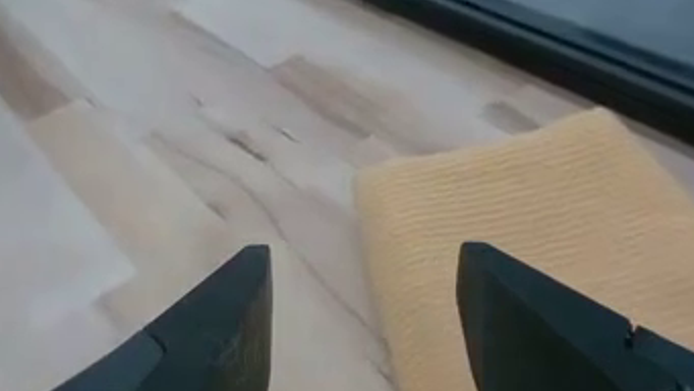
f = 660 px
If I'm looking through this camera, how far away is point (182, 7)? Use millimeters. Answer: 455 mm
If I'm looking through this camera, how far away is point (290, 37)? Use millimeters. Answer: 412 mm
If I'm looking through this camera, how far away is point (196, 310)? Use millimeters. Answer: 80 mm
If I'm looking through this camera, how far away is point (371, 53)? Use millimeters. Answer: 391 mm
